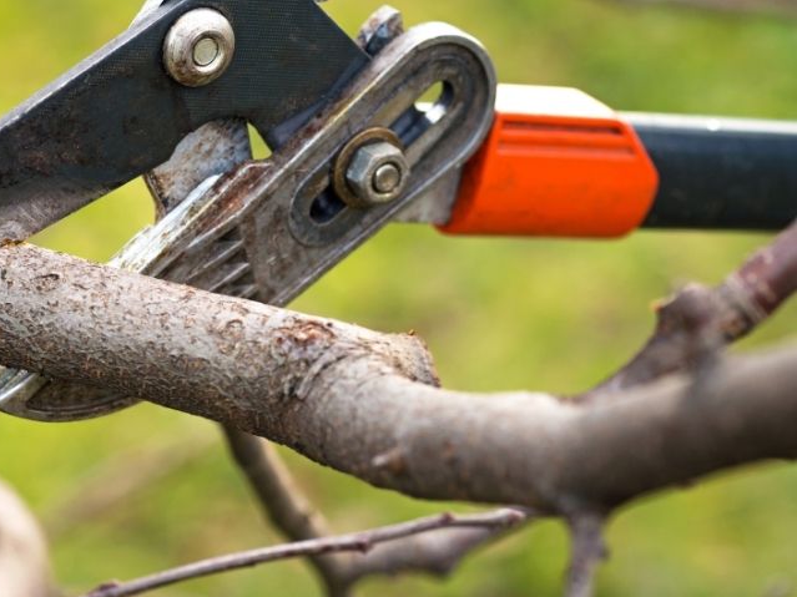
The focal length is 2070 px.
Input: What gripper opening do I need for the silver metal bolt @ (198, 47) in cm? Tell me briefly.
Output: The breadth of the silver metal bolt @ (198, 47) is about 1.7 cm.
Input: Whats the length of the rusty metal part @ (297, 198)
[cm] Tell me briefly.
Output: The physical length of the rusty metal part @ (297, 198) comes to roughly 13.5 cm.
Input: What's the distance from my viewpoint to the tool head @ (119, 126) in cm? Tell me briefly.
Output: The distance from the camera to the tool head @ (119, 126) is 44.5 cm.
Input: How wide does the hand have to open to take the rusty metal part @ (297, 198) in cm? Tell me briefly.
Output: From the image, the width of the rusty metal part @ (297, 198) is estimated at 2.7 cm.
